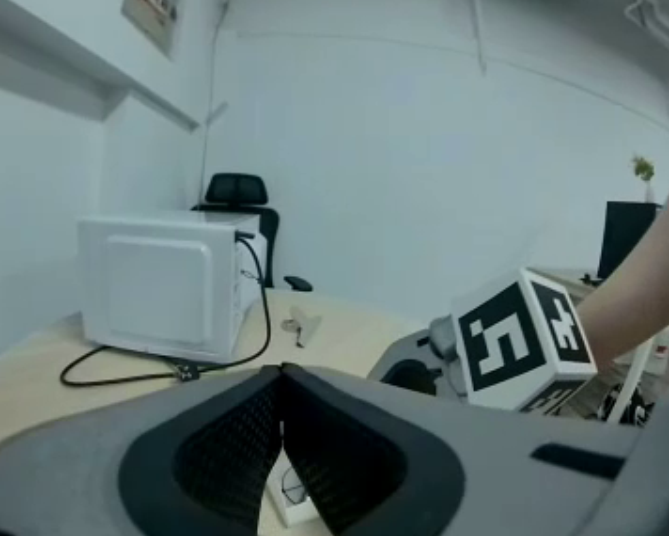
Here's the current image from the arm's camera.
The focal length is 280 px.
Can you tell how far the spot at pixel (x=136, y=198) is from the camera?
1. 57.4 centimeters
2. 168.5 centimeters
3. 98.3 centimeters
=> 3. 98.3 centimeters
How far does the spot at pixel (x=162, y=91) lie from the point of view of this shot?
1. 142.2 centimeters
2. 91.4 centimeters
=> 2. 91.4 centimeters
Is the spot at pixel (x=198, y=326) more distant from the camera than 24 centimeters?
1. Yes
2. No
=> 1. Yes
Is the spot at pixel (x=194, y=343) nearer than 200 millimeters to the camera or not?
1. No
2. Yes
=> 1. No
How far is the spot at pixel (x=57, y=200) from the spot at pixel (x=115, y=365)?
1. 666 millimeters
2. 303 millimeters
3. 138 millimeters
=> 1. 666 millimeters
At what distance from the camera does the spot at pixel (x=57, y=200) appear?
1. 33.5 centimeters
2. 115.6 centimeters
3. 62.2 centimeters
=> 3. 62.2 centimeters
